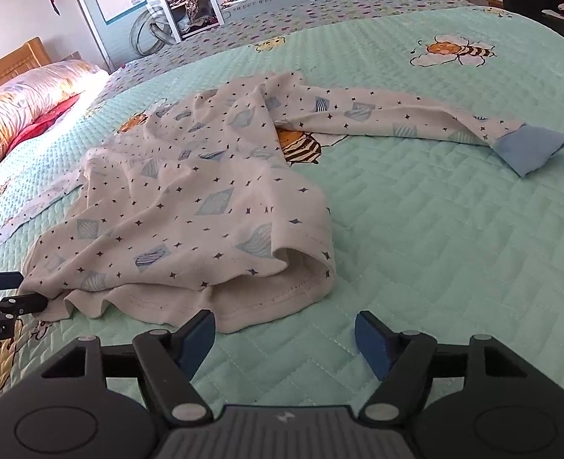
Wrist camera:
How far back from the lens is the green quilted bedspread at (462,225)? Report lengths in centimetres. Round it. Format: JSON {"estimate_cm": 18}
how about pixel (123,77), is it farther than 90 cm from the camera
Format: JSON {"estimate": true}
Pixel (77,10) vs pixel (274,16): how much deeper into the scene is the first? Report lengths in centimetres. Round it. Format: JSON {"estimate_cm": 71}
